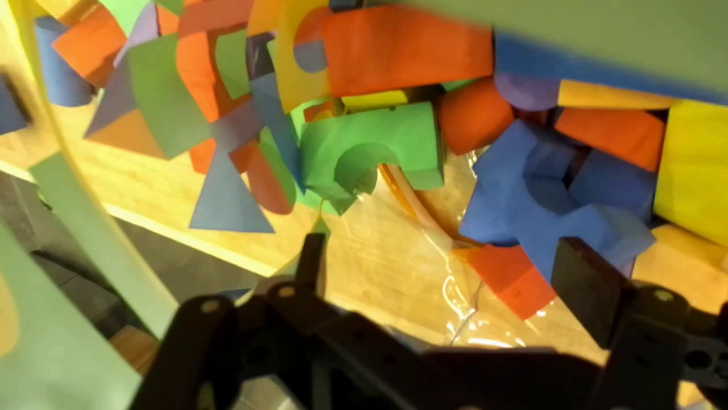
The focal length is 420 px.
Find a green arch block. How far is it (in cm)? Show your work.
Pixel: (412, 134)
Endpoints: (301, 172), (442, 144)
Apparent span = sqrt((442 - 301)**2 + (172 - 144)**2) = 144 px
Actual span ~ 7.9 cm
Depth = focal length * actual span / apparent span = 420 * 7.9 / 144 = 23.0 cm
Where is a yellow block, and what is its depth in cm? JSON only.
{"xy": [694, 165], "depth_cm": 16.2}
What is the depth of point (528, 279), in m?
0.24
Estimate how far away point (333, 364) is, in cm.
8.9
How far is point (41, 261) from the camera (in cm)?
272.9
